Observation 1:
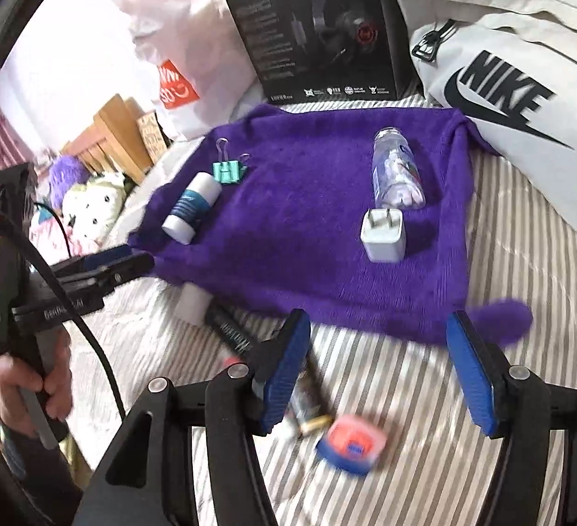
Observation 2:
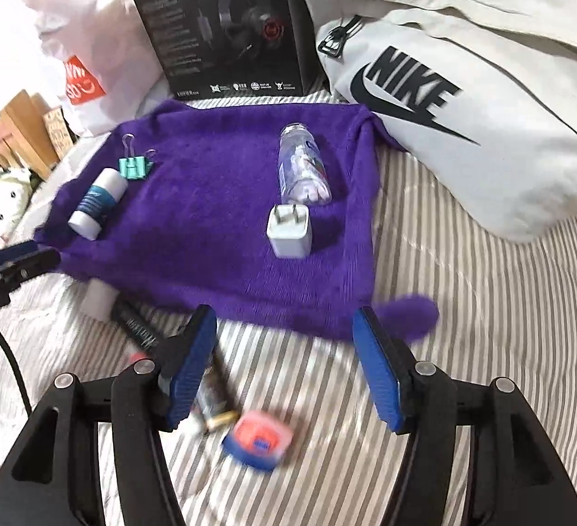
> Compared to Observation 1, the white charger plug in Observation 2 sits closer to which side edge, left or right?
left
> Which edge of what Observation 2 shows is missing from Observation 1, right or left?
right
